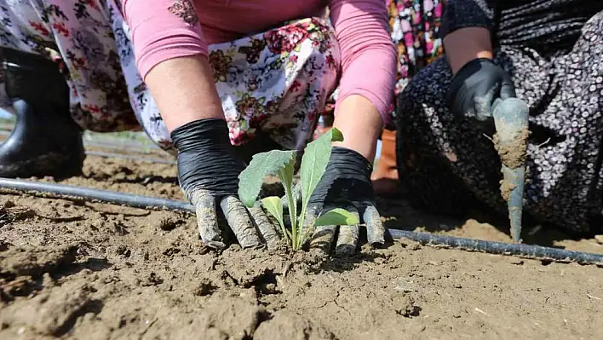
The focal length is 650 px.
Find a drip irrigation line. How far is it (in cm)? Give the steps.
Position in the image: (501, 248)
Endpoints: (390, 233), (601, 260)
Size in the image = sqrt((601 - 390)**2 + (260 - 233)**2) = 213 px
Physical size ~ 31.7 cm
Distance from the camera = focal length * physical size / size in the image = 650 * 31.7 / 213 = 96.7 cm
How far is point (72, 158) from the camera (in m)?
1.393
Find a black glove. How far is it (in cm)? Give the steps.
Position in the image: (217, 185)
Endpoints: (186, 123), (246, 246)
Size in the image = sqrt((246 - 186)**2 + (246 - 123)**2) = 137 px
Physical size ~ 19.2 cm
Distance from the camera = focal length * physical size / size in the image = 650 * 19.2 / 137 = 91.1 cm
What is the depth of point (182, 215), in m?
0.997
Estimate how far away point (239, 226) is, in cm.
85.0
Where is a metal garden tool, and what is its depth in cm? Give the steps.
Position in the image: (511, 156)
Endpoints: (509, 98), (516, 241)
Size in the image = sqrt((516 - 509)**2 + (241 - 98)**2) = 143 px
Physical size ~ 22.8 cm
Distance from the camera = focal length * physical size / size in the image = 650 * 22.8 / 143 = 103.6 cm
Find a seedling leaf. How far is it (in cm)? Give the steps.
Position in the image: (314, 170)
Endpoints: (293, 247), (331, 128)
Size in the image = sqrt((331 - 293)**2 + (247 - 128)**2) = 125 px
Physical size ~ 16.0 cm
Distance from the camera = focal length * physical size / size in the image = 650 * 16.0 / 125 = 83.2 cm
